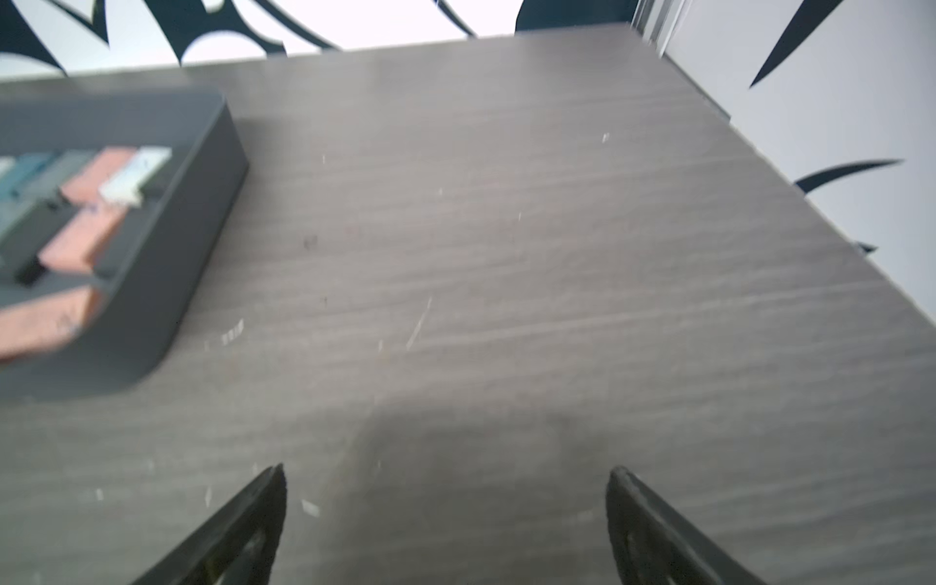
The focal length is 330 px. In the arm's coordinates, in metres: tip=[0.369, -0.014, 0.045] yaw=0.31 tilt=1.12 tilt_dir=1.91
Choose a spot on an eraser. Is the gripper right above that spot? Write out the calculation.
Eraser: at (122, 191)
Going straight down, the gripper lands at: (461, 501)
Error right in the image ≈ -0.217 m
Error up in the image ≈ 0.158 m
Image right, in the arm's axes = (cos(yaw), sin(yaw)) = (cos(0.31), sin(0.31)) = (0.952, 0.305)
Image up, in the arm's axes = (-sin(yaw), cos(yaw)) = (-0.305, 0.952)
Move = error right × image right + error up × image up = -0.217 × (0.952, 0.305) + 0.158 × (-0.305, 0.952) = (-0.255, 0.084) m
Target = tip + move = (0.369, -0.014) + (-0.255, 0.084) = (0.114, 0.070) m
Distance to move = √((-0.255)² + 0.084²) = 0.268 m
Lined up (within 0.02 m)? 0.268 ≥ 0.02, so no
